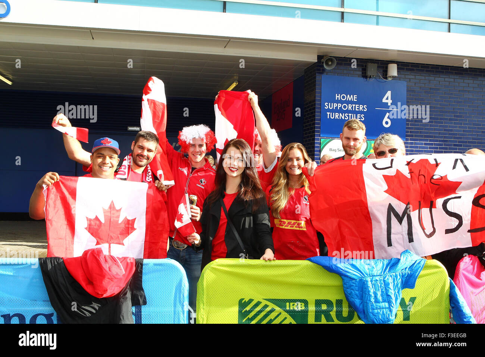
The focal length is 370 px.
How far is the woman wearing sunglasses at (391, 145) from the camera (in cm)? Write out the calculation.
Opposite edges: (372, 146), (405, 146)
True size ≈ 31.8 cm
Size in the image = 405 - 372 = 33 px
Depth = focal length * true size / size in the image = 370 * 31.8 / 33 = 356.5 cm
